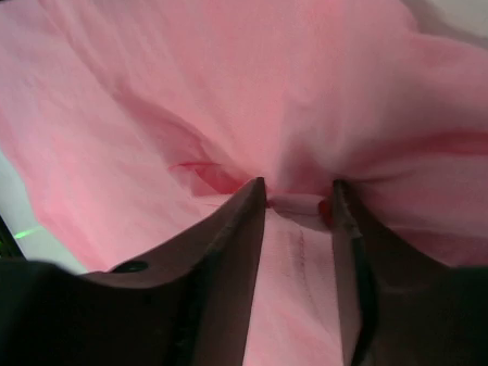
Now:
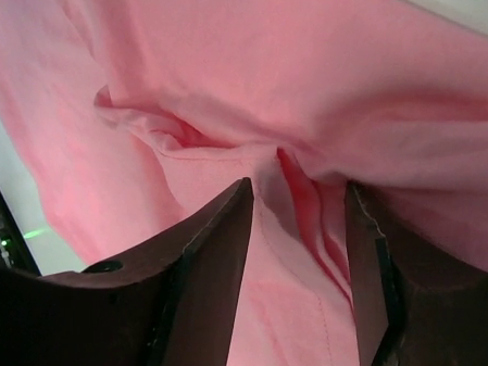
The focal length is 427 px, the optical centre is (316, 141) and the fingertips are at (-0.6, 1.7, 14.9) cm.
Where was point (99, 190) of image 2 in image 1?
[84, 179]
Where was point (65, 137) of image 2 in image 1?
[47, 129]
